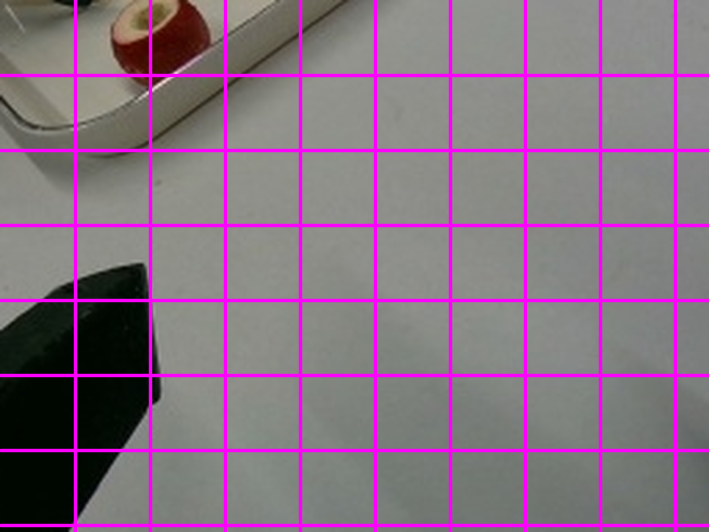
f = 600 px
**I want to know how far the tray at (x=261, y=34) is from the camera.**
Approximately 19.0 cm.

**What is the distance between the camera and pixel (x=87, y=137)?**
Approximately 17.8 cm.

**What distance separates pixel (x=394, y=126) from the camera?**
Approximately 17.1 cm.

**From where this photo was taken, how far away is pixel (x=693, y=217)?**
Approximately 13.2 cm.

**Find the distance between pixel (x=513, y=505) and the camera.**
Approximately 10.9 cm.

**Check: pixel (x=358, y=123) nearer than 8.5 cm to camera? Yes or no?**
No.

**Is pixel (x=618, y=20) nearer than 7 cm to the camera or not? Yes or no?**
No.

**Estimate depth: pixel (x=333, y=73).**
Approximately 19.1 cm.

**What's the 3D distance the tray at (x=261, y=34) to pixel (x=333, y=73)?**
Approximately 2.6 cm.

